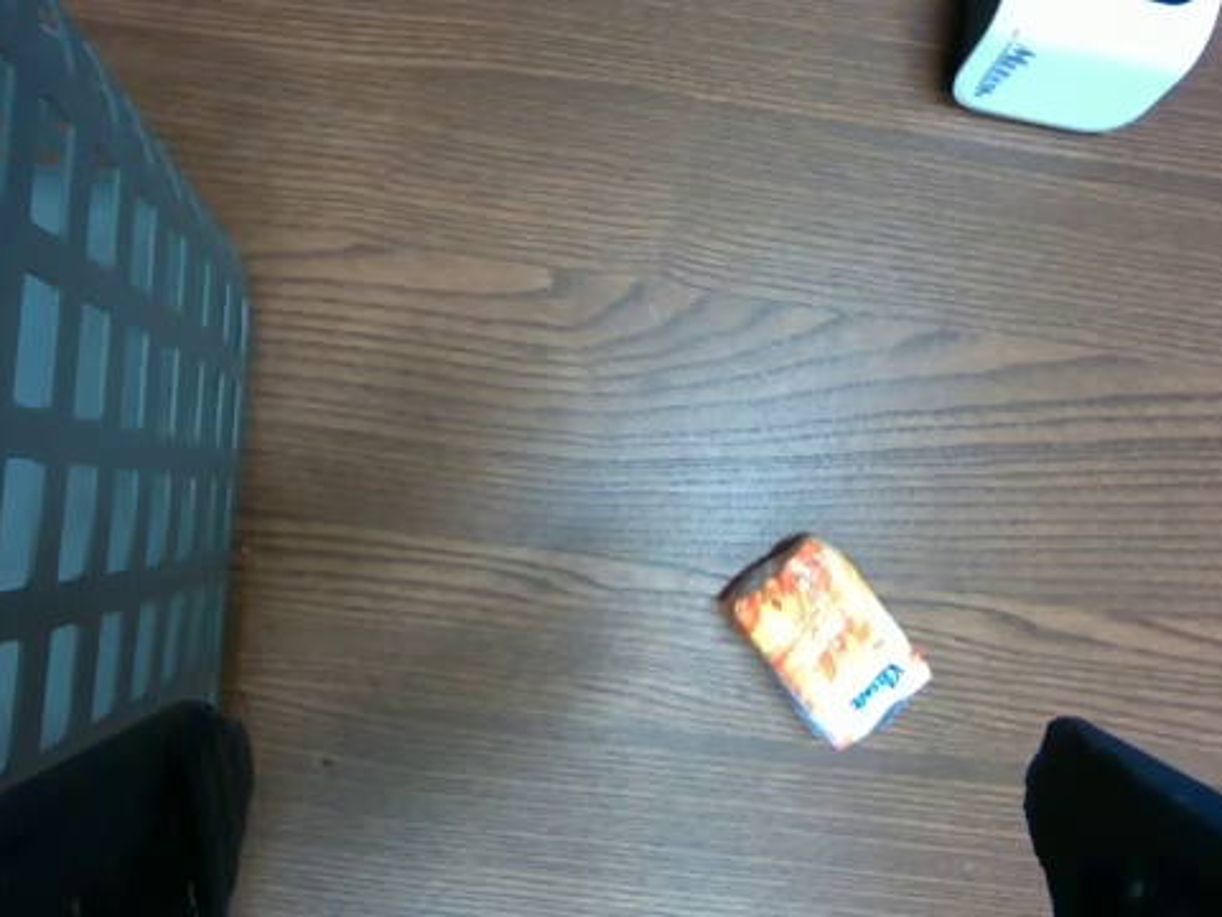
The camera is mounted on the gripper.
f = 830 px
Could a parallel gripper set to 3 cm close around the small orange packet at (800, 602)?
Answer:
No.
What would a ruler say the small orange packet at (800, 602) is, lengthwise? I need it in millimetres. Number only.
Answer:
82
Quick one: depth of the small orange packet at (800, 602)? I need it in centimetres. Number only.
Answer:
33.7
